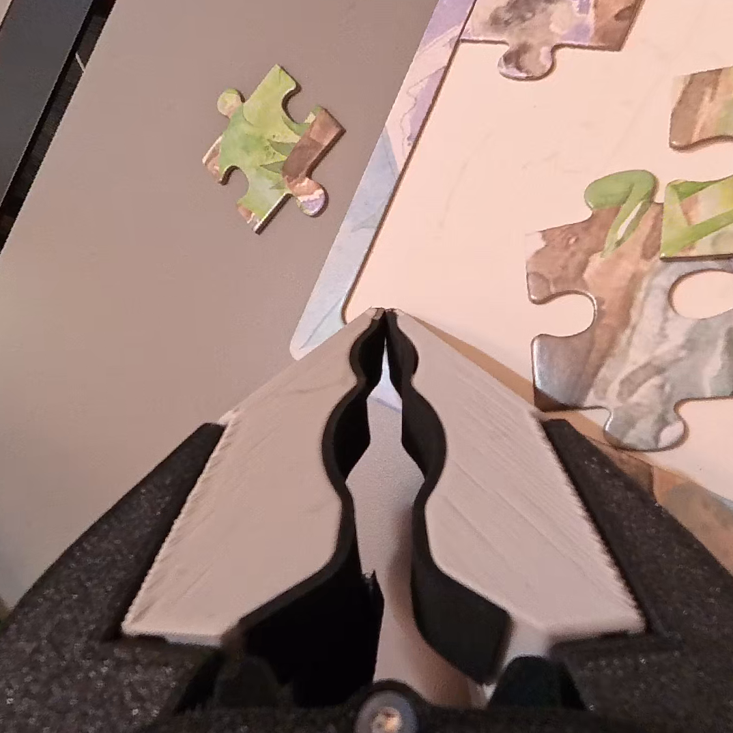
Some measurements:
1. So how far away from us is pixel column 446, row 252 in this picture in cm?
15.2
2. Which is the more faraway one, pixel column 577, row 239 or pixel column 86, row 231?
pixel column 86, row 231
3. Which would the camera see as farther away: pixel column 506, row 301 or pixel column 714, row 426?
pixel column 506, row 301
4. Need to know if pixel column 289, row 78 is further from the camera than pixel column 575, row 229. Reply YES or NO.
YES
